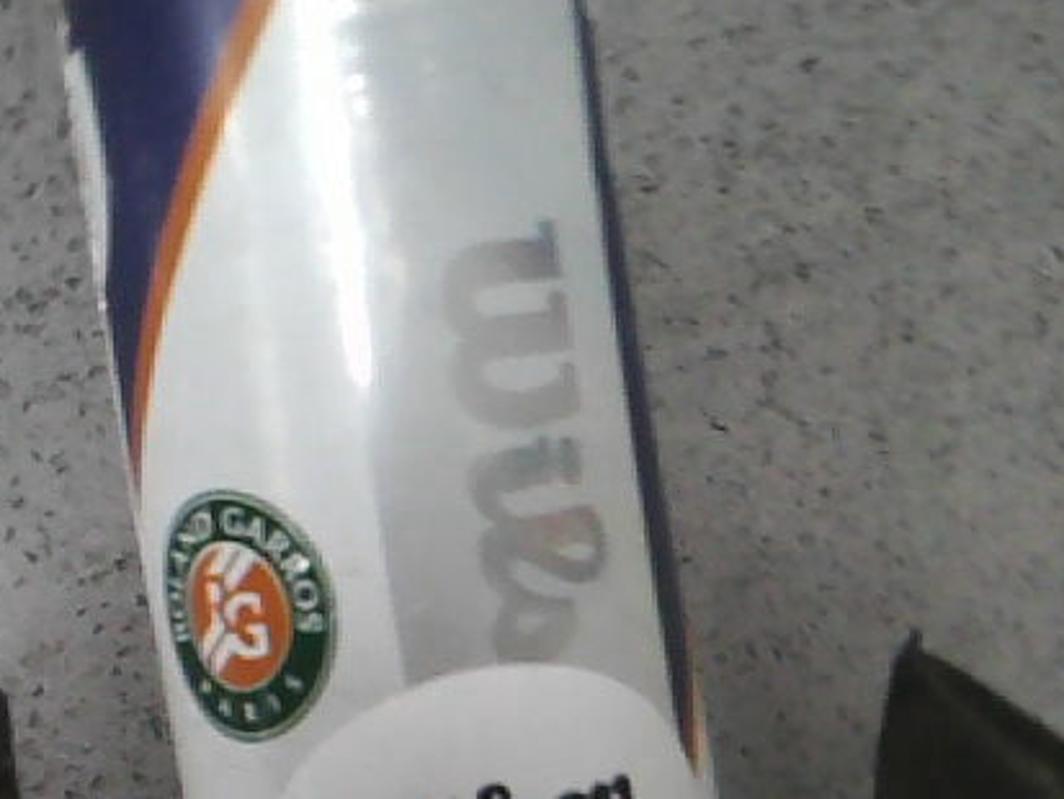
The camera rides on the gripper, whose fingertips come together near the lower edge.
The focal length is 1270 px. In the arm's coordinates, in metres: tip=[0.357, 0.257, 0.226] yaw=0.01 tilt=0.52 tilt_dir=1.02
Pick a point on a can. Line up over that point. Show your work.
Can: pixel (431, 704)
Where the gripper would land: (378, 716)
Offset right in the image ≈ 0.006 m
Offset up in the image ≈ 0.001 m
Image right, in the arm's axes = (cos(yaw), sin(yaw)) = (cos(0.01), sin(0.01)) = (1.000, 0.010)
Image up, in the arm's axes = (-sin(yaw), cos(yaw)) = (-0.010, 1.000)
Move = offset right × image right + offset up × image up = 0.006 × (1.000, 0.010) + 0.001 × (-0.010, 1.000) = (0.006, 0.001) m
Goal = tip + move = (0.357, 0.257) + (0.006, 0.001) = (0.363, 0.258) m
Length of the move = √(0.006² + 0.001²) = 0.006 m
Lined up before moving (within 0.02 m)? 0.006 < 0.02, so yes
